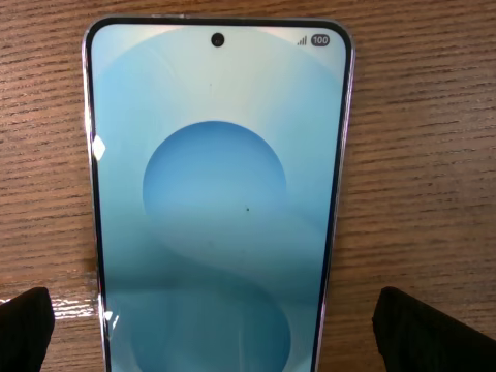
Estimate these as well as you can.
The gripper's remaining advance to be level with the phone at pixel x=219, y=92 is 2.1 centimetres.
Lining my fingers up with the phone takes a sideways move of 0.2 centimetres to the right.
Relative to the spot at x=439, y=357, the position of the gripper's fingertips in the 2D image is higher.
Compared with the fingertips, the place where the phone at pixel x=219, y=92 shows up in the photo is higher.
